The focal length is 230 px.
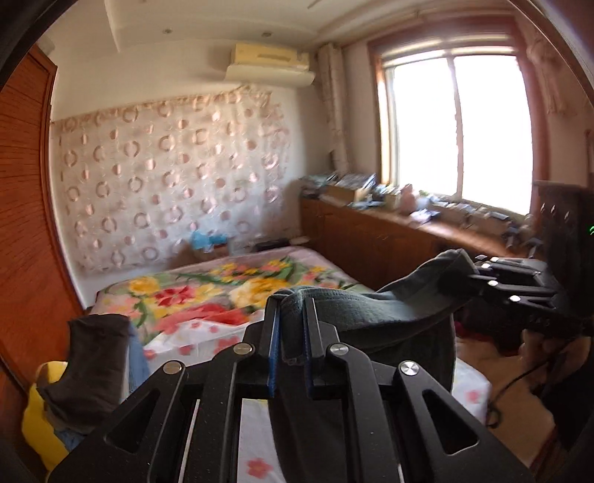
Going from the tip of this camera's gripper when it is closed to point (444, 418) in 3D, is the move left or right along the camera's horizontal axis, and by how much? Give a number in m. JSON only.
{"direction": "right", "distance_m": 0.046}

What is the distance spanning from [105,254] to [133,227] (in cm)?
37.2

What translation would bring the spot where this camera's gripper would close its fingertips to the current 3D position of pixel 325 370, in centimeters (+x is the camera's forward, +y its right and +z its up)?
(-6.0, 1.2, -0.6)

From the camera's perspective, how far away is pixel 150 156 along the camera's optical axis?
1512 millimetres

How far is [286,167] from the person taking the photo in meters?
2.160

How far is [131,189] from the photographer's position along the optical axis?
1505mm

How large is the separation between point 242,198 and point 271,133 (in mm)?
686

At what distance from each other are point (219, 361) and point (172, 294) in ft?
3.841

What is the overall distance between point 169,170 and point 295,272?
1346 mm

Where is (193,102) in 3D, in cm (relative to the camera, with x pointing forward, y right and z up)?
(153.4, -83.1, 126.5)

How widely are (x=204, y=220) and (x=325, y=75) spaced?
183.1 cm

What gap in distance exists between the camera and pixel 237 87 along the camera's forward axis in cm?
165.7

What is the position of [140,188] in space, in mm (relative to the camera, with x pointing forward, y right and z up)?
(1549, -1244, 519)

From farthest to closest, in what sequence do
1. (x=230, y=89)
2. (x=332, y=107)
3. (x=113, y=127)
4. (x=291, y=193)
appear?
(x=291, y=193), (x=332, y=107), (x=230, y=89), (x=113, y=127)

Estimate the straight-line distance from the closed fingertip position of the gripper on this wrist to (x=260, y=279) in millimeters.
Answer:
1154

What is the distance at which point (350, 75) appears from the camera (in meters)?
1.699

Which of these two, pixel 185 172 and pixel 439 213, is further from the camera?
pixel 185 172

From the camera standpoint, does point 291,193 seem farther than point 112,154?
Yes

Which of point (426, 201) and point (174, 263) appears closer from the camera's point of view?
point (426, 201)

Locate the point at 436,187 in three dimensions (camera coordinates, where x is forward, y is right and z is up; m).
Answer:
(1.544, 1.179, 0.513)

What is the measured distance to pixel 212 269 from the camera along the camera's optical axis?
4.417 ft

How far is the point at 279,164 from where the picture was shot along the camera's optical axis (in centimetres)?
211.7

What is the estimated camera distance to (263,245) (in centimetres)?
216.2

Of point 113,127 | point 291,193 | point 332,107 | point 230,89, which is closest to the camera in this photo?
point 113,127

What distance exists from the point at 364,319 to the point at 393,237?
150.5cm

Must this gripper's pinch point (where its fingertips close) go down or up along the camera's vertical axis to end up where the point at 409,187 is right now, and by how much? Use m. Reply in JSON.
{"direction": "up", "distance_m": 0.514}

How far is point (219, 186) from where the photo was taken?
1916 mm
